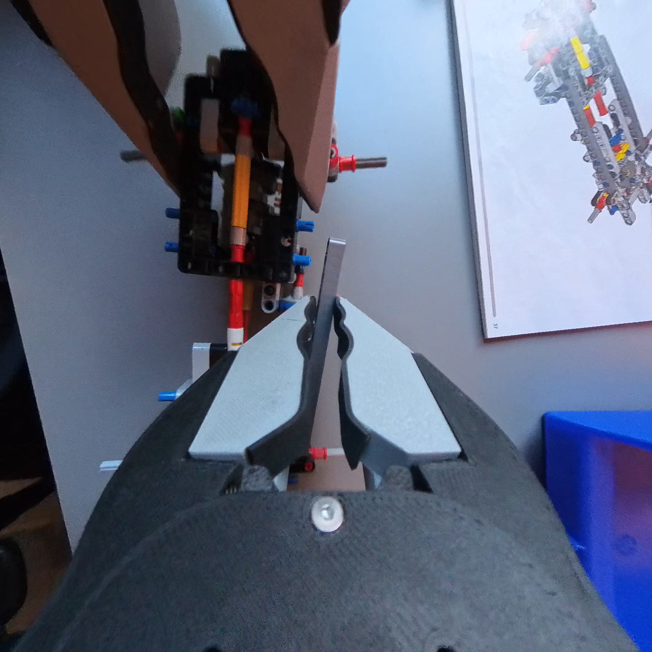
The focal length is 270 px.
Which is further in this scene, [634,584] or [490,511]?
[634,584]

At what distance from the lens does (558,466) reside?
15.4 cm

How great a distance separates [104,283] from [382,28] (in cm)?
25.4

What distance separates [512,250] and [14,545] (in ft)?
1.536

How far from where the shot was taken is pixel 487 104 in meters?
0.181

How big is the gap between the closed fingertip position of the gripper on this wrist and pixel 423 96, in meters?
0.158

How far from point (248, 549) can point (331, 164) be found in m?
0.144

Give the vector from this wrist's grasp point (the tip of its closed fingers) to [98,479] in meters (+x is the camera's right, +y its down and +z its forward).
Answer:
(-0.155, 0.119, 0.035)

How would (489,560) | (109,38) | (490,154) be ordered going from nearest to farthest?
(489,560) → (109,38) → (490,154)

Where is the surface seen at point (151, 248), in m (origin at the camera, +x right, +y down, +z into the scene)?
(-0.119, -0.053, 0.186)

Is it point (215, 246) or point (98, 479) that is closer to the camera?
point (215, 246)

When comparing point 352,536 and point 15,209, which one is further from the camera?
point 15,209

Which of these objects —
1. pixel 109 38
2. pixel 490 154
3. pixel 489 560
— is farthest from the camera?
pixel 490 154

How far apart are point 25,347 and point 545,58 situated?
39.8 centimetres

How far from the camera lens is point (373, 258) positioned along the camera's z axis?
0.186 metres

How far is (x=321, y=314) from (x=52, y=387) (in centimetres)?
19.7

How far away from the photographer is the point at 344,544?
1.81 inches

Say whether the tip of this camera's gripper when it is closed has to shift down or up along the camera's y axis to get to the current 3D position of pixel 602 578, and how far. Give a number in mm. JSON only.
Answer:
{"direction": "down", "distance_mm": 141}

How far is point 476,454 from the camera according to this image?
0.064 m

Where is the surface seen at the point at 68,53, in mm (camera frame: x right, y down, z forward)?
(-83, -87, 88)

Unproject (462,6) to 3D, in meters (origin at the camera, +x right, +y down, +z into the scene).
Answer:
(0.090, -0.210, 0.180)

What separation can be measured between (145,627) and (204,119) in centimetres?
16.3

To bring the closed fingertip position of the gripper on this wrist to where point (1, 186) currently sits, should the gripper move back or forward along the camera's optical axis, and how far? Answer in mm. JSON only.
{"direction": "forward", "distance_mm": 32}

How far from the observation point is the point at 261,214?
0.444 feet

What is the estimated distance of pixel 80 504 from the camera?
0.616ft

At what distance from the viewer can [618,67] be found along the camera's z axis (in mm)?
179

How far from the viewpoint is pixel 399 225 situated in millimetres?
186
